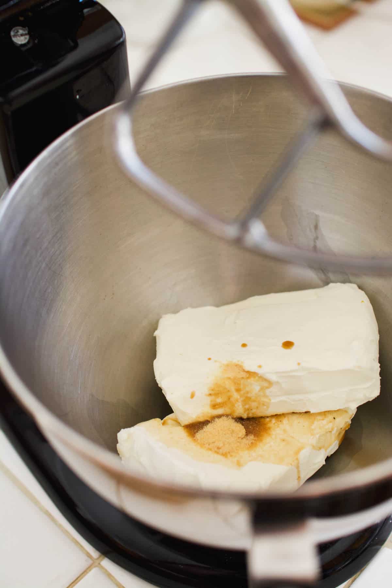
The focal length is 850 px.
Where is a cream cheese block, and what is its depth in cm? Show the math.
Position in the image: (235, 449)
Endpoints: (120, 455), (341, 441)
Size in pixels = √((341 - 120)² + (455 - 441)²) = 221 px
Physical size ≈ 10.4 cm
Depth = focal length × physical size / size in pixels = 850 × 10.4 / 221 = 40.0 cm
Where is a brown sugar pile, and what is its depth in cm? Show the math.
Position in the image: (224, 436)
Endpoints: (195, 434), (254, 439)
Size in pixels = √((254 - 195)² + (439 - 434)²) = 59 px
Physical size ≈ 2.9 cm
Depth = focal length × physical size / size in pixels = 850 × 2.9 / 59 = 41.8 cm
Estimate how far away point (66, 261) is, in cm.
41.5
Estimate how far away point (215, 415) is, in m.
0.425
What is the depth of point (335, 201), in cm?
45.1
